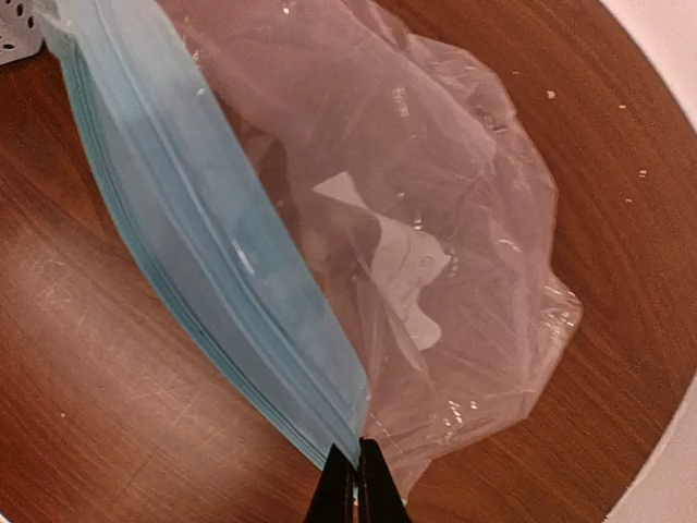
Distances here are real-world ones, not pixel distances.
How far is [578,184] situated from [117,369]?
32.6 centimetres

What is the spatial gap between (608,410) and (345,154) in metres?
0.284

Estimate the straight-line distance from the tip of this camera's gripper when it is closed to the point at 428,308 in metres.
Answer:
0.126

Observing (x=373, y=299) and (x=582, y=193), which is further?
(x=582, y=193)

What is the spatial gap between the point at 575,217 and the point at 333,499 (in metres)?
0.242

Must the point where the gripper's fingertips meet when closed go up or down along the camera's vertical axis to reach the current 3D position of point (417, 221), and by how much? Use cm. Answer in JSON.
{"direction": "up", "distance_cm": 7.6}

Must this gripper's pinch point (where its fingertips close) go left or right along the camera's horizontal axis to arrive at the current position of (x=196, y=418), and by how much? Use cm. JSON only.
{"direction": "left", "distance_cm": 9.2}

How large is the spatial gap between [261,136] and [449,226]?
0.389 feet

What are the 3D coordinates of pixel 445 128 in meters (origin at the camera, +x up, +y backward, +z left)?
(0.079, -0.210, -0.056)

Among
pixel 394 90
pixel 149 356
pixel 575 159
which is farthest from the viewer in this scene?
pixel 575 159

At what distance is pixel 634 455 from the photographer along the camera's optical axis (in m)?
0.247

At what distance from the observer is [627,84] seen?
0.796ft

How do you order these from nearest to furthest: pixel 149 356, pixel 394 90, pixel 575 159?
1. pixel 149 356
2. pixel 394 90
3. pixel 575 159

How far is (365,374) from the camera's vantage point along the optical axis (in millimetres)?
205

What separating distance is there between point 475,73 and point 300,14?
0.120m

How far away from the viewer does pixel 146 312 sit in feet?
0.598

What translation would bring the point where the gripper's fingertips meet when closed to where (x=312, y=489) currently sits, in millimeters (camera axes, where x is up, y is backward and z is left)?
(-88, -105, 27)

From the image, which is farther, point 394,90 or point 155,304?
point 394,90

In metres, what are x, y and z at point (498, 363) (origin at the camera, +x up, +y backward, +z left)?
(-0.065, -0.213, -0.090)

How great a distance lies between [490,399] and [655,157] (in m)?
0.260

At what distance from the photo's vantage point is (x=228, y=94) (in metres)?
0.191

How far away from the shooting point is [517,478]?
22.2 centimetres

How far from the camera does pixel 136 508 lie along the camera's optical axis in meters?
0.177

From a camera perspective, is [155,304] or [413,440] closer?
[155,304]

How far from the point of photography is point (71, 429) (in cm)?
17.1

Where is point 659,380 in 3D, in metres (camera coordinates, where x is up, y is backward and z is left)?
(-0.114, -0.249, -0.285)

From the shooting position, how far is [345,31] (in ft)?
0.659
